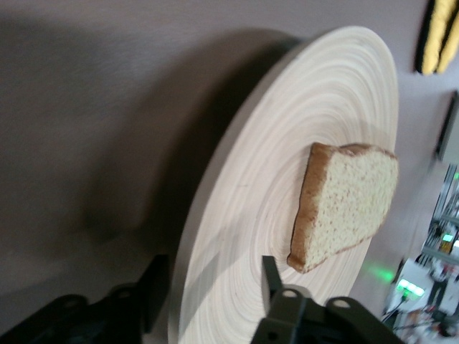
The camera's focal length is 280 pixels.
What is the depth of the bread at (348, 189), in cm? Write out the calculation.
True size ~ 10.9 cm
Endpoints: (335, 253), (358, 144)
Size in pixels = sqrt((358 - 335)**2 + (253 - 144)**2) = 111 px
Distance from the camera = focal length * true size / size in pixels = 280 * 10.9 / 111 = 27.5 cm
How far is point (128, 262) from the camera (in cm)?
14.7
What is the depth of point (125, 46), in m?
0.117
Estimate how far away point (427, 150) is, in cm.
80.2
